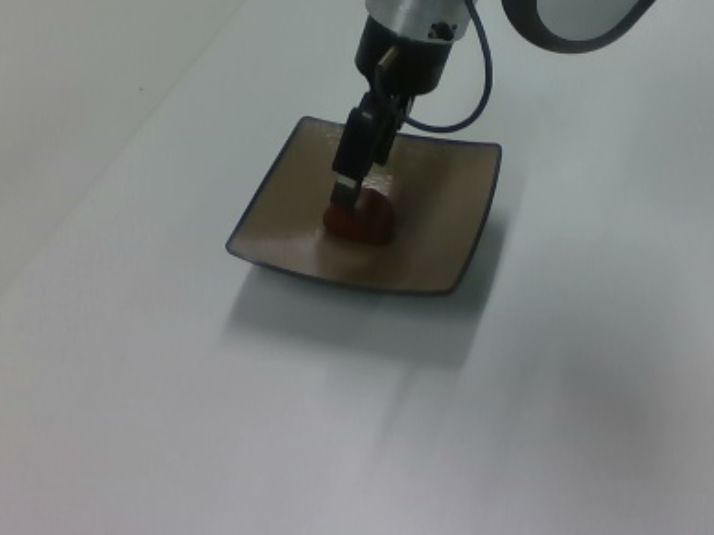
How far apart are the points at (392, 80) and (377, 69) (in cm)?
1.5
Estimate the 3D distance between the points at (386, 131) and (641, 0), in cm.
25.4
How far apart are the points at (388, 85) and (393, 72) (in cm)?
1.3
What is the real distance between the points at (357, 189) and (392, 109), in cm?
7.5
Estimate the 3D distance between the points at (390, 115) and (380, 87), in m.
0.04
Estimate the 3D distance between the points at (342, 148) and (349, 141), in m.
0.01
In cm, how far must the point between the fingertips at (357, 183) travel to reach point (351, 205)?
4.8
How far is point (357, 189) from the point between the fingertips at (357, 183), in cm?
5.4
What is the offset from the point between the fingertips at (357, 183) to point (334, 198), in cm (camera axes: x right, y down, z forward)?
-2.0, 0.9, -5.0
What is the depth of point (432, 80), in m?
0.92
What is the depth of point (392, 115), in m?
0.94
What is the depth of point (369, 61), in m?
0.92
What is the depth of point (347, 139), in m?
0.91
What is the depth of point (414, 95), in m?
0.92
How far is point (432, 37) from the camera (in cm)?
88.4
